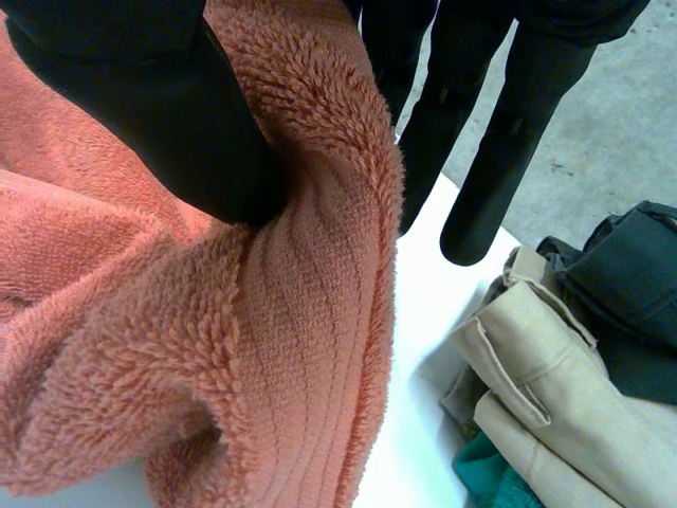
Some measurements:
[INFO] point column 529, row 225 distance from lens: 62.8 cm
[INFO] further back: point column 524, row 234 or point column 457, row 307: point column 524, row 234
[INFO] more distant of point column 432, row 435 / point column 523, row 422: point column 432, row 435
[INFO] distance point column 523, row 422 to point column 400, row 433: 6.9 cm
